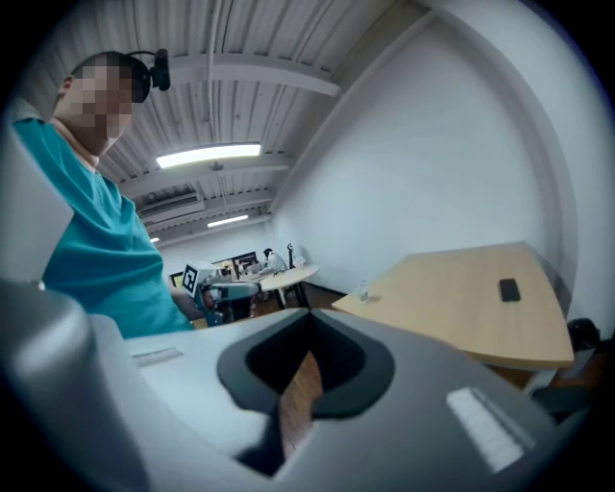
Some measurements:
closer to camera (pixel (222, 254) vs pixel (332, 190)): Pixel (332, 190)
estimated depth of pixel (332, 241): 237 cm
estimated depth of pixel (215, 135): 160 cm
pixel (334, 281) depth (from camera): 263 cm
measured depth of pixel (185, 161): 117 cm
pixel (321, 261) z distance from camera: 289 cm
